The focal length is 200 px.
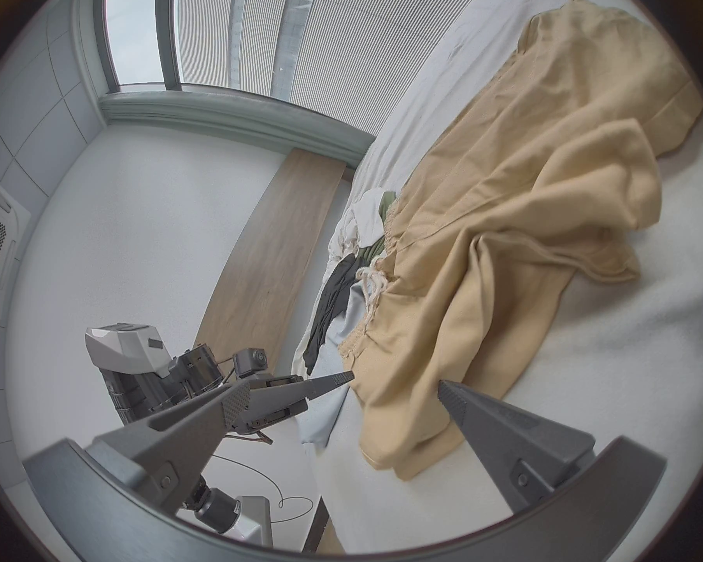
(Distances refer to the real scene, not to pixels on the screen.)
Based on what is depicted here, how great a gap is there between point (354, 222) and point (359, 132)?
0.930 meters

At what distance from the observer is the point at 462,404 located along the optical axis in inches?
2.70

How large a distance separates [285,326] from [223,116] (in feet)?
4.565

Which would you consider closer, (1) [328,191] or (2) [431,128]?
(2) [431,128]

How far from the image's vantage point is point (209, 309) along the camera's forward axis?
0.797m

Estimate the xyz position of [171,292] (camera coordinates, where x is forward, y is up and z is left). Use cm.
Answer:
(79.2, -5.4, 90.1)

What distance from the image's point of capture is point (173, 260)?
32.74 inches

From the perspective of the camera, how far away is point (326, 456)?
285mm

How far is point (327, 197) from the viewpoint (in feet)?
3.713

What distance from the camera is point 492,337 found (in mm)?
119

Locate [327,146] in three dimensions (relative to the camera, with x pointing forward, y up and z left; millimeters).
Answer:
(1132, 856, 147)

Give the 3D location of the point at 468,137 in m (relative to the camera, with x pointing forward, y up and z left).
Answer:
(0.177, 0.159, -0.132)

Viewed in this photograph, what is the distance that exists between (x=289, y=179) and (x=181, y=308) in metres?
0.928

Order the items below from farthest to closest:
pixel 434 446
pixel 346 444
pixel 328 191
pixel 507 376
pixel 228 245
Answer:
1. pixel 328 191
2. pixel 228 245
3. pixel 346 444
4. pixel 434 446
5. pixel 507 376

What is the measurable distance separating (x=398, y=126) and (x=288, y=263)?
2.502 feet

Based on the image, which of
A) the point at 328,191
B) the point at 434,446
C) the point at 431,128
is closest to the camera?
the point at 434,446

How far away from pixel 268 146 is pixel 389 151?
3.436 feet

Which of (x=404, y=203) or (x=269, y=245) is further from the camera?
(x=269, y=245)

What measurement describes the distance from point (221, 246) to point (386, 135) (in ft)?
3.161

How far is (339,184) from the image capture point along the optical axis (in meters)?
1.243

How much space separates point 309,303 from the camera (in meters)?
0.958

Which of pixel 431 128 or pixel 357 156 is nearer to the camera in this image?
pixel 431 128

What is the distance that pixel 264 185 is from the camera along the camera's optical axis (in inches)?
43.27
